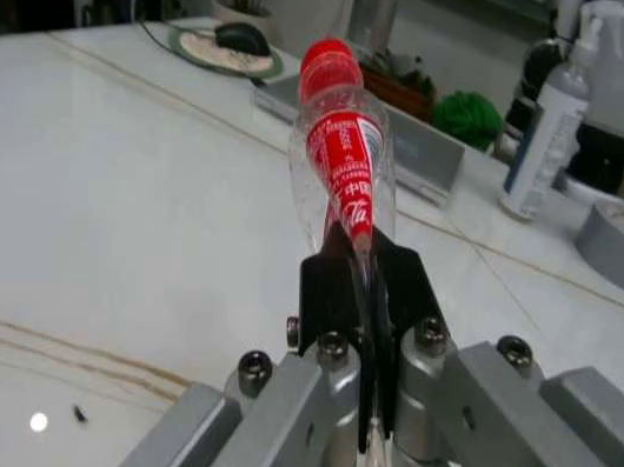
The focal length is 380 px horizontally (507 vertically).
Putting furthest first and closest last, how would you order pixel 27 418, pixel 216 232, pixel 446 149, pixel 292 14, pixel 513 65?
pixel 292 14, pixel 513 65, pixel 446 149, pixel 216 232, pixel 27 418

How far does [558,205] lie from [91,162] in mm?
661

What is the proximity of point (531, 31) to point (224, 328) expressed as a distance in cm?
226.2

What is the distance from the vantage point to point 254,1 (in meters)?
2.462

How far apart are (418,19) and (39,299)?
7.723 feet

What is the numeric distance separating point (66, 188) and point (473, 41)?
7.477ft

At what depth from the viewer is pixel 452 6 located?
7.025 feet

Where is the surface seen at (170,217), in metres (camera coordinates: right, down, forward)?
(-0.135, -0.012, 0.362)

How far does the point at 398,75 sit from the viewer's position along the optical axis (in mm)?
2032

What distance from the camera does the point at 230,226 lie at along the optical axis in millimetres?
374

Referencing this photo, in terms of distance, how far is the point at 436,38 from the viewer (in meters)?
2.240

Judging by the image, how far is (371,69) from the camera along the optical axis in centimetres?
202.6

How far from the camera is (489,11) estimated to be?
2.064 m

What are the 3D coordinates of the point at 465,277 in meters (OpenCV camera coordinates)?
(0.166, 0.035, 0.412)

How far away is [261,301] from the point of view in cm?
31.5

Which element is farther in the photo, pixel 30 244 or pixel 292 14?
pixel 292 14

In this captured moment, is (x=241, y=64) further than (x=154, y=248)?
Yes
